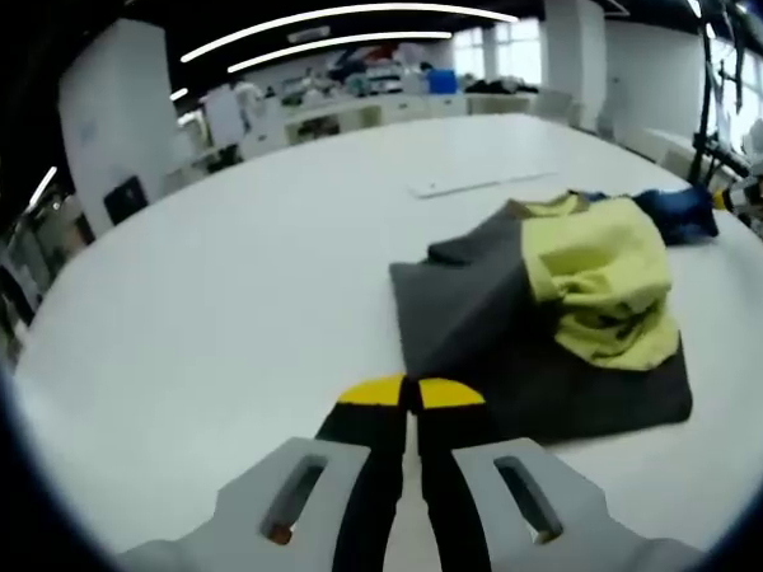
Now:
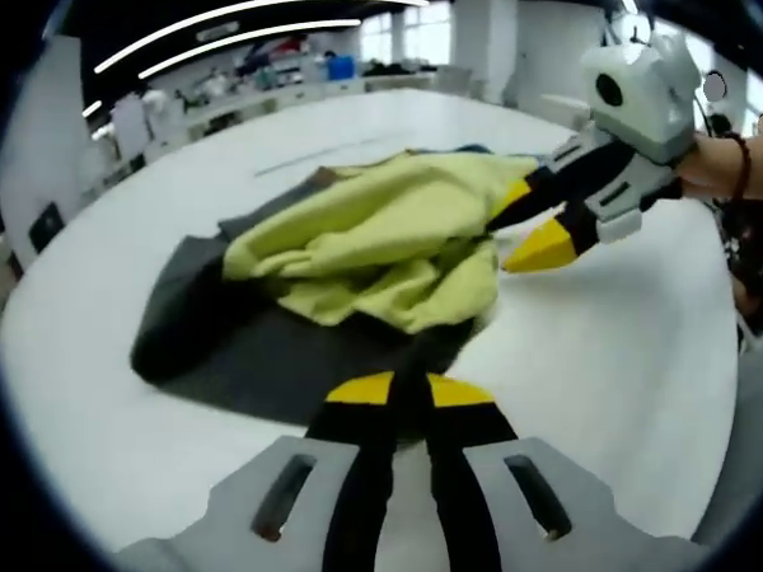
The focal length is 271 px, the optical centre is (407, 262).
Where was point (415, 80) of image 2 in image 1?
[515, 101]
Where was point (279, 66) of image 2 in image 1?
[372, 73]
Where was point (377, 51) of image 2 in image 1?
[470, 66]
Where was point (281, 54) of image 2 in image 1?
[374, 61]
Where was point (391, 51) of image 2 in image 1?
[483, 67]
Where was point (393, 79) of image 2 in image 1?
[494, 98]
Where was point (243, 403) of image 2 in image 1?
hidden
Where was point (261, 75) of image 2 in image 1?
[355, 81]
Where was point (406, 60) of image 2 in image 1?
[501, 77]
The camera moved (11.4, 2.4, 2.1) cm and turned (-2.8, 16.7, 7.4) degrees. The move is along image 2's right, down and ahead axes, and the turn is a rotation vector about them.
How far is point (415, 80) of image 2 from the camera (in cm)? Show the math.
In image 1: (515, 101)
Lens distortion: too large to triangulate
Estimated depth ≈ 228.2 cm
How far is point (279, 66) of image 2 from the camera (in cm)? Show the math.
In image 1: (372, 73)
Lens distortion: too large to triangulate
Estimated depth ≈ 398.6 cm
